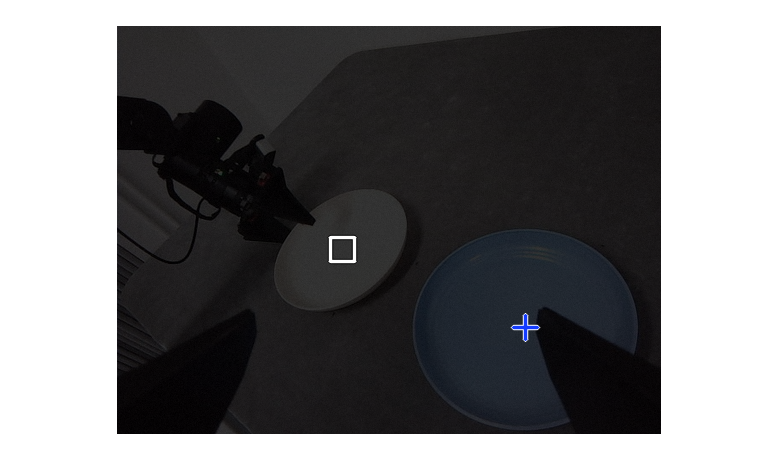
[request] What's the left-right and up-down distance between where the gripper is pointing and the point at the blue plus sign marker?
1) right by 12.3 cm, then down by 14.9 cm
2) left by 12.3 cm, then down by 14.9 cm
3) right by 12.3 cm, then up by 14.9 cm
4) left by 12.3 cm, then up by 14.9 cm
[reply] 1)
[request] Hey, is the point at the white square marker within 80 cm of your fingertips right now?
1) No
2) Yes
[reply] 2)
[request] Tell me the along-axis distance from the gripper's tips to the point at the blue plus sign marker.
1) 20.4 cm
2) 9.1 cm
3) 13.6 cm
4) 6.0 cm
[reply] 1)
